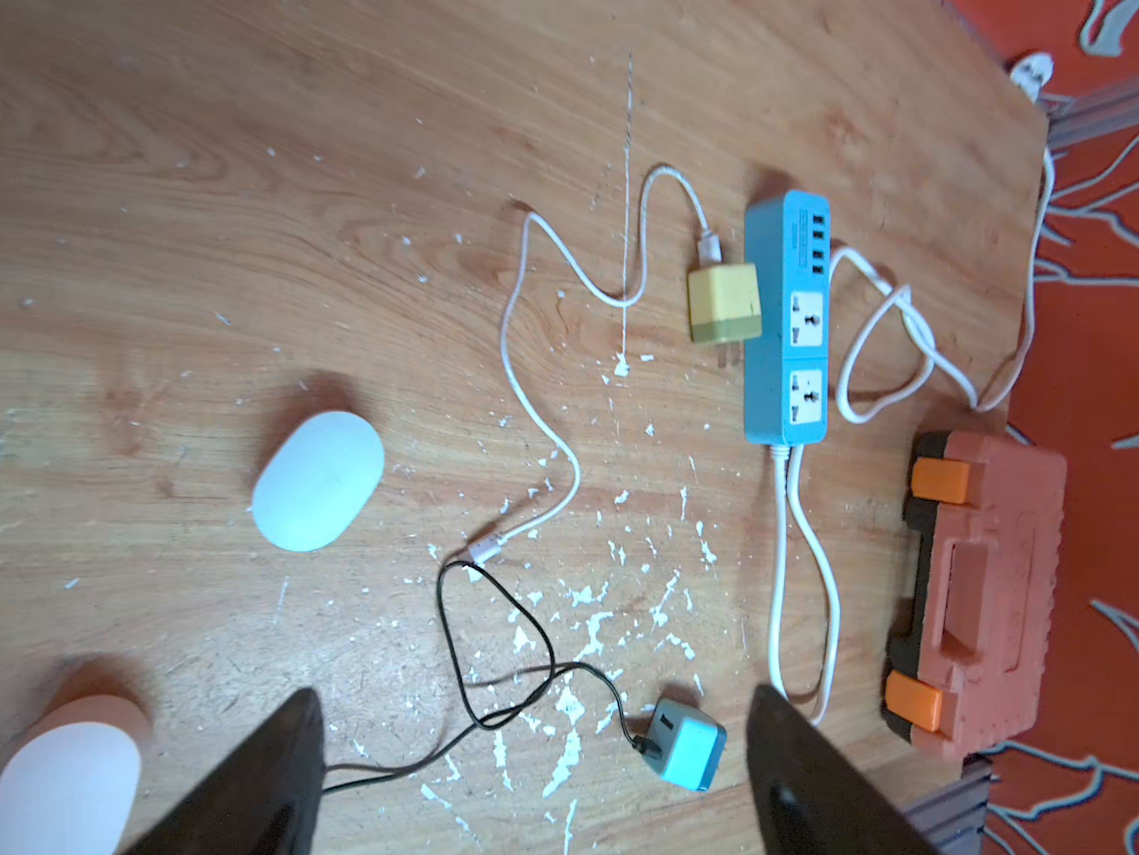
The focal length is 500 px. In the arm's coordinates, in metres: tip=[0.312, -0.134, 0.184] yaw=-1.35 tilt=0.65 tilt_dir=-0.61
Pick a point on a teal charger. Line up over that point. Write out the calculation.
Teal charger: at (684, 742)
Going straight down, the gripper lands at: (362, 527)
Gap right in the image ≈ 0.189 m
Gap up in the image ≈ -0.148 m
Image right, in the arm's axes = (cos(yaw), sin(yaw)) = (cos(-1.35), sin(-1.35)) = (0.219, -0.976)
Image up, in the arm's axes = (-sin(yaw), cos(yaw)) = (0.976, 0.219)
Move = gap right × image right + gap up × image up = 0.189 × (0.219, -0.976) + (-0.148) × (0.976, 0.219) = (-0.103, -0.217) m
Target = tip + move = (0.312, -0.134) + (-0.103, -0.217) = (0.209, -0.351) m
Distance to move = √((-0.103)² + (-0.217)²) = 0.240 m
Lined up already (within 0.02 m)? 0.240 ≥ 0.02, so no
